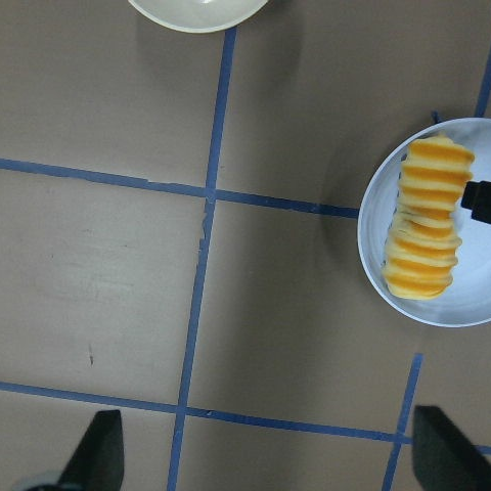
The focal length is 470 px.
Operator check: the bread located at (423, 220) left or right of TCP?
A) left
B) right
B

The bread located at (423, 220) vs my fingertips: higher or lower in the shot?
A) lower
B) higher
B

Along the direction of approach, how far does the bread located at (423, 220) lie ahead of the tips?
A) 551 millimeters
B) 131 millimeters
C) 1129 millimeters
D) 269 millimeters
D

